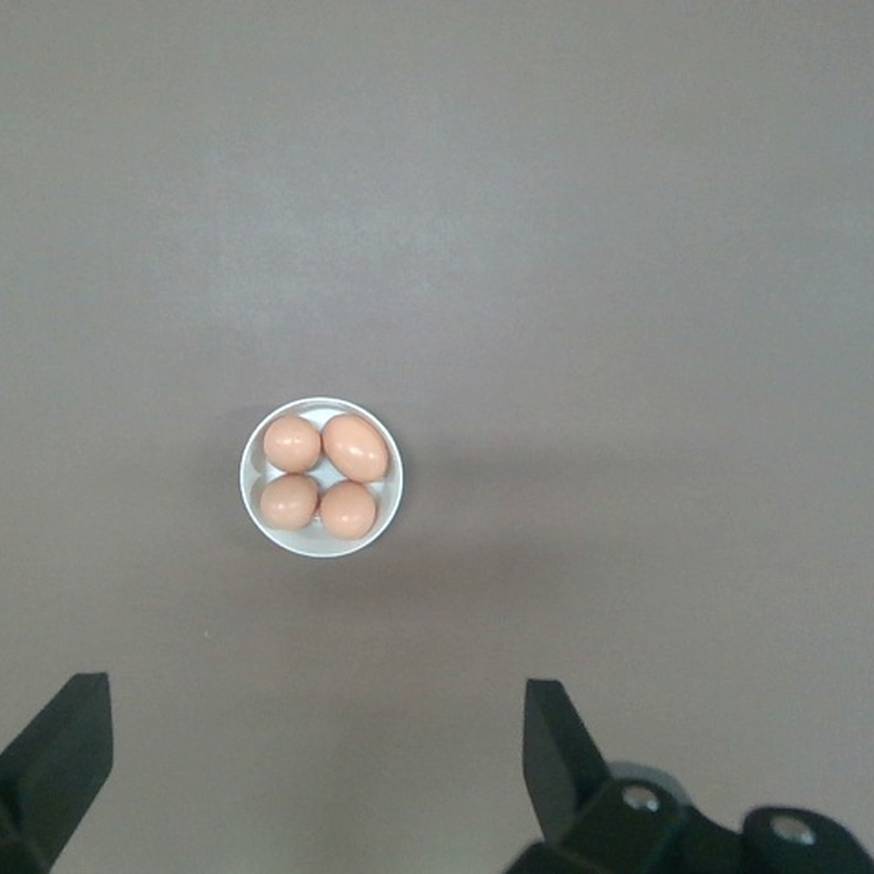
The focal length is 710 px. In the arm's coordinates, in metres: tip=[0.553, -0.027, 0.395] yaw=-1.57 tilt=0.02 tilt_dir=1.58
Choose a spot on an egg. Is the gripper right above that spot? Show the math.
Egg: at (352, 441)
Going straight down, the gripper lands at: (361, 465)
Gap right in the image ~ -0.007 m
Gap up in the image ~ 0.017 m
Image right, in the arm's axes = (cos(yaw), sin(yaw)) = (cos(-1.57), sin(-1.57)) = (0.001, -1.000)
Image up, in the arm's axes = (-sin(yaw), cos(yaw)) = (1.000, 0.001)
Move = gap right * image right + gap up * image up = -0.007 * (0.001, -1.000) + 0.017 * (1.000, 0.001) = (0.017, 0.007) m
Target = tip + move = (0.553, -0.027) + (0.017, 0.007) = (0.570, -0.020) m
Distance to move = sqrt(0.017**2 + 0.007**2) = 0.018 m
Lined up (within 0.02 m)? 0.018 < 0.02, so yes
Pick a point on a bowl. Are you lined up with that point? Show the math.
Bowl: at (312, 541)
Going straight down, the gripper lands at: (361, 465)
Gap right in the image ~ -0.038 m
Gap up in the image ~ -0.059 m
Image right, in the arm's axes = (cos(yaw), sin(yaw)) = (cos(-1.57), sin(-1.57)) = (0.001, -1.000)
Image up, in the arm's axes = (-sin(yaw), cos(yaw)) = (1.000, 0.001)
Move = gap right * image right + gap up * image up = -0.038 * (0.001, -1.000) + (-0.059) * (1.000, 0.001) = (-0.059, 0.038) m
Target = tip + move = (0.553, -0.027) + (-0.059, 0.038) = (0.494, 0.011) m
Distance to move = sqrt((-0.059)**2 + 0.038**2) = 0.070 m
Lined up (within 0.02 m)? 0.070 >= 0.02, so no
